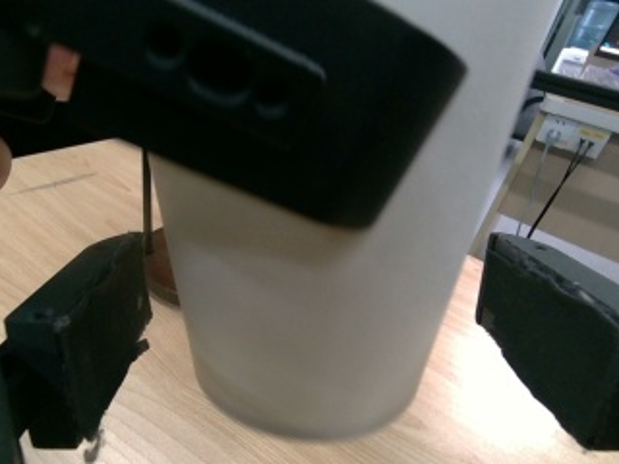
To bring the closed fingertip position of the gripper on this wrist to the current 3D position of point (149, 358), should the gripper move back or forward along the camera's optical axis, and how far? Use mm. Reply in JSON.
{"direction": "forward", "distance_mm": 146}

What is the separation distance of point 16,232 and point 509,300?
373 millimetres

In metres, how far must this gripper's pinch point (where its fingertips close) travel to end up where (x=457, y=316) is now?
0.295

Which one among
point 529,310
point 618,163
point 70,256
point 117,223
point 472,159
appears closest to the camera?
point 472,159

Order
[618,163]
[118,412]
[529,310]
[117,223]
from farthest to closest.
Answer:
[618,163]
[117,223]
[118,412]
[529,310]

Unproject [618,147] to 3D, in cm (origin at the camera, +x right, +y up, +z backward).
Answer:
(87.5, 24.0, -125.6)

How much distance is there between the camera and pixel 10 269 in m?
0.294

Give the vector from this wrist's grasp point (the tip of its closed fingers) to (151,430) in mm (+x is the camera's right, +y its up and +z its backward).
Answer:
(-86, -101, -107)

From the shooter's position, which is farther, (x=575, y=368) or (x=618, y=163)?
(x=618, y=163)

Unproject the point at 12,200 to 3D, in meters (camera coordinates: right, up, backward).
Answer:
(-0.275, 0.030, -0.368)

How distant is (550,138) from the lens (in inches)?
52.12

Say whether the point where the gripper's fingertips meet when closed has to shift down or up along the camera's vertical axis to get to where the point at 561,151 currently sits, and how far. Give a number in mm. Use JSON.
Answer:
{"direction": "up", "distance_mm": 249}

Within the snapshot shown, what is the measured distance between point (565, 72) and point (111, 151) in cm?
401.4

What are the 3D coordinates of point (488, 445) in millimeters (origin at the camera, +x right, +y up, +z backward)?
(109, -131, -265)

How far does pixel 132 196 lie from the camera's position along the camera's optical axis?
41.9cm

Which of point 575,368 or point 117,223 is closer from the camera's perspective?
point 575,368

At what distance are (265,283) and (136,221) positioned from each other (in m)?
0.354

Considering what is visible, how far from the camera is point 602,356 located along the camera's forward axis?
0.068 meters

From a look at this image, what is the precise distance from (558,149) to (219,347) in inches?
58.65

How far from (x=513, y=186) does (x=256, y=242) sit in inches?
60.29

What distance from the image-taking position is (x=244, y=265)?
0.213ft

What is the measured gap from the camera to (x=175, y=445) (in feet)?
0.708

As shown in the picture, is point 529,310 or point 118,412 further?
point 118,412

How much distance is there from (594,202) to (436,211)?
5.007 ft

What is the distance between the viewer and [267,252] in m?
0.067

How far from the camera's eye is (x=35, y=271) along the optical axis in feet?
0.979

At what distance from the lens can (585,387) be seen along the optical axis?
0.070 m
